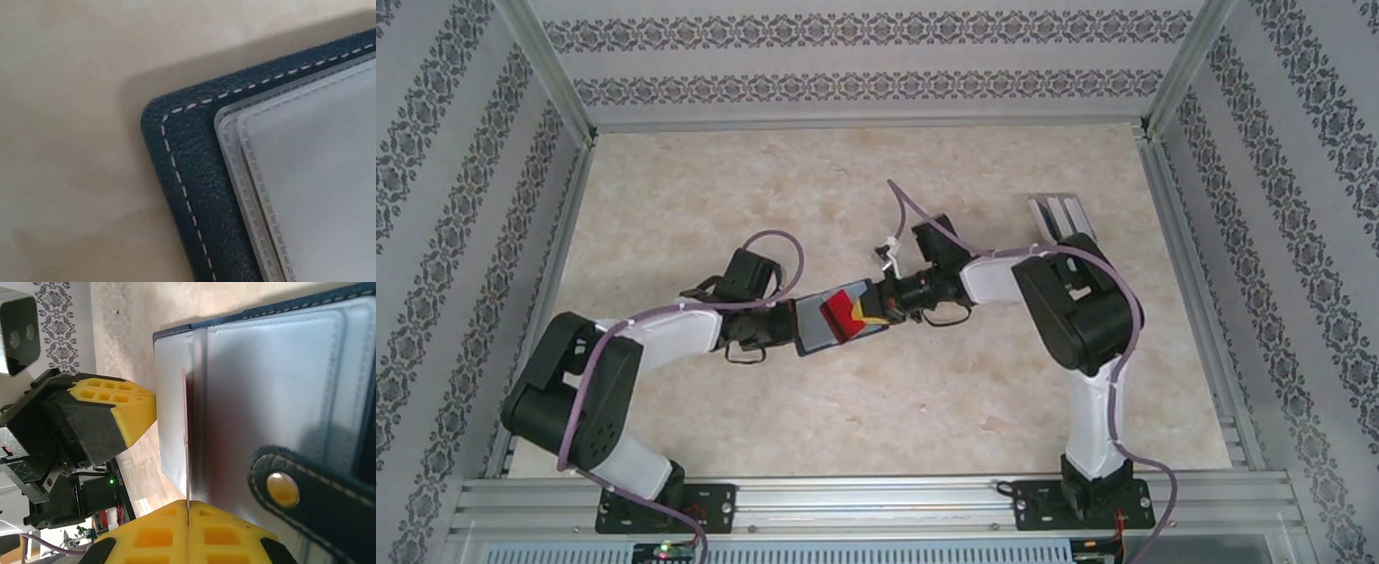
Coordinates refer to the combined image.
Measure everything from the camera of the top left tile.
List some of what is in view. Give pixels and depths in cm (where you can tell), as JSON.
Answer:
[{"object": "clear sleeve", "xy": [368, 242]}, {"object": "open holder", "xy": [182, 207], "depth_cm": 8.7}]

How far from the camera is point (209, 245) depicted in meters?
0.088

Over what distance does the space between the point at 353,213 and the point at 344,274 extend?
0.013m

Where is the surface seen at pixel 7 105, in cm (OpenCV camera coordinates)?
(-3.0, -0.6, 8.2)

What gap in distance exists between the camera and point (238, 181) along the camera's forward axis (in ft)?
0.290

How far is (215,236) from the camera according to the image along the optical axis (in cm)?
8.8

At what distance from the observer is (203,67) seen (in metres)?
0.090

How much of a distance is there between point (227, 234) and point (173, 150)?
0.019m

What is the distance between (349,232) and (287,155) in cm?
2.3

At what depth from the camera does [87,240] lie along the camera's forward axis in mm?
85

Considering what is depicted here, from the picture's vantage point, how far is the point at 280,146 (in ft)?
0.299

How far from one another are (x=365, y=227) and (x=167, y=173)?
0.045 meters

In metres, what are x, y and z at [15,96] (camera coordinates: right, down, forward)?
(-0.029, -0.007, 0.082)

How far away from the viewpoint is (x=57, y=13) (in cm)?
8.4

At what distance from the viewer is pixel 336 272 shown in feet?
0.309
